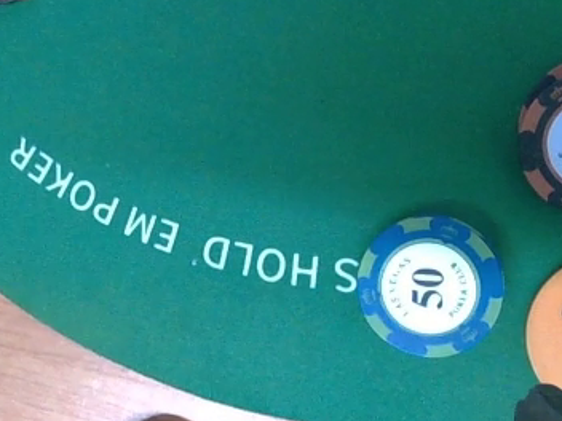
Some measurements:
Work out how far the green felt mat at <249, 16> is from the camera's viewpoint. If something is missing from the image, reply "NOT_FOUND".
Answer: 20.1 cm from the camera.
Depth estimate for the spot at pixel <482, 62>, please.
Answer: Roughly 18.6 cm from the viewpoint.
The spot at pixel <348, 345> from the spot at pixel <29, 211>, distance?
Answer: It's about 12.2 cm.
